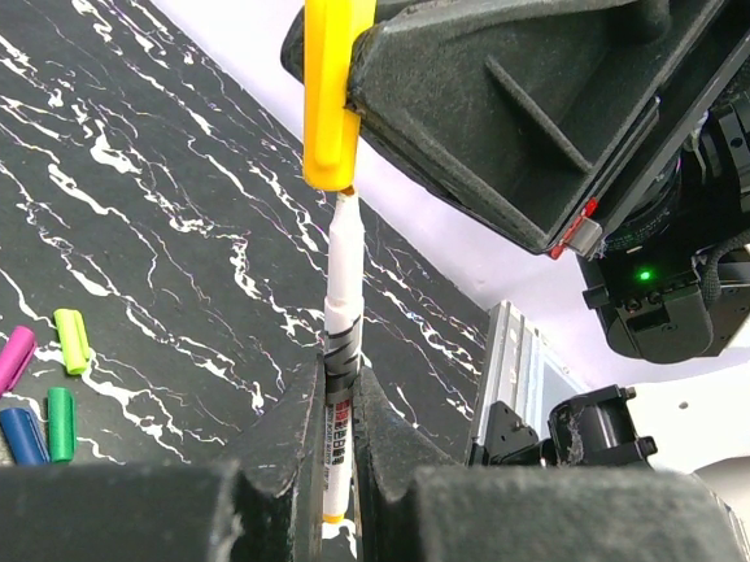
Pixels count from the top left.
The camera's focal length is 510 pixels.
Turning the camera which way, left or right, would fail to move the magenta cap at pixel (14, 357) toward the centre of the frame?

Right.

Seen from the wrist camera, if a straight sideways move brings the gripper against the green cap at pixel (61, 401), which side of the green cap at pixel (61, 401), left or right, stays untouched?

Left.

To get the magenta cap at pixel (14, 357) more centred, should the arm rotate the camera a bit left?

Yes.

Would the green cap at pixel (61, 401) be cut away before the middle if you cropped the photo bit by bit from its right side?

No.

